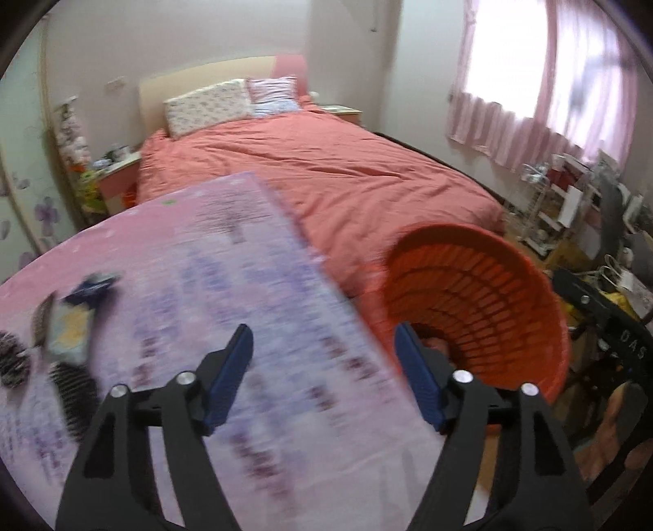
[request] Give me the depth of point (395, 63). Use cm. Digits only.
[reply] 209.1
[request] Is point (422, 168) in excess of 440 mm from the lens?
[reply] Yep.
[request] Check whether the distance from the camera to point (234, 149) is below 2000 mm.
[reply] Yep.
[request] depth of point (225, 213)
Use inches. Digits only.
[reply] 11.6
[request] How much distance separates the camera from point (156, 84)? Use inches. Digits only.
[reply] 47.0
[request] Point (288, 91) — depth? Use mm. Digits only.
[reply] 1771
